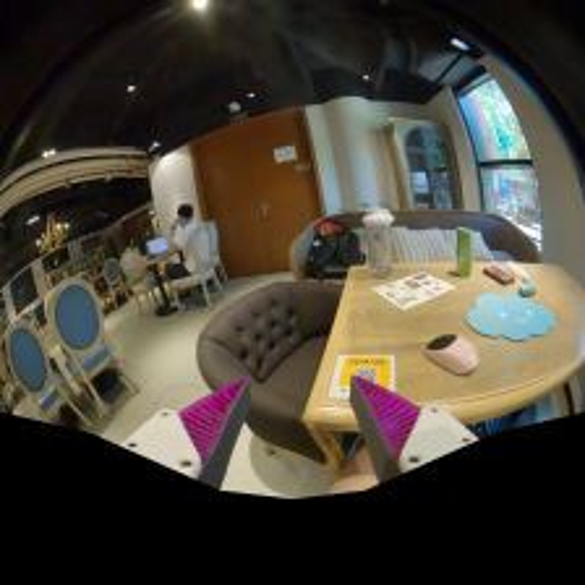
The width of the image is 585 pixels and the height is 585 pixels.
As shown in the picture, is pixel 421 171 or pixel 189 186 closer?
pixel 421 171

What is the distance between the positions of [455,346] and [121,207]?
7017 mm

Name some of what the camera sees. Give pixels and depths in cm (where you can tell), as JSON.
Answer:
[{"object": "dark tufted armchair", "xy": [267, 332], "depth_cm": 80.8}, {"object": "yellow-bordered card", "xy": [356, 374]}, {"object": "round wooden table", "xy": [393, 340], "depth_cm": 39.7}, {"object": "pink mouse", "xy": [453, 353], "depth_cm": 28.4}, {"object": "green bottle", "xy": [466, 254], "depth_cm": 54.4}]

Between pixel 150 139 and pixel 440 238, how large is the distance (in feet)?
14.946

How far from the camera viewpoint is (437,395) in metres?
0.252

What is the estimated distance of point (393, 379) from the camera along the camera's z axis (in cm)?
31.0

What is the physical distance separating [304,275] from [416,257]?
0.724 meters

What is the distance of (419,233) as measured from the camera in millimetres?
1354

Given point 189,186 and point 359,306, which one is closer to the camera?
point 359,306

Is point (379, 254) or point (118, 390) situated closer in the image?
point (379, 254)

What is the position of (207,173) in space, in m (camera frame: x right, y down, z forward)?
(-1.346, -1.865, 3.079)

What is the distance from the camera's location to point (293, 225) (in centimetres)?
317.7

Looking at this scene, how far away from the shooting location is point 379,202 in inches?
104.96

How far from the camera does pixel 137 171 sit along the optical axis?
3.610 m

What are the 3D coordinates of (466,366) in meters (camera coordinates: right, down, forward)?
(0.269, 0.116, 0.261)

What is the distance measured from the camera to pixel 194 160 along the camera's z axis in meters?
2.973

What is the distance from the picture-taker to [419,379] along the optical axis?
0.958ft

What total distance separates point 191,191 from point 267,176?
1259 mm
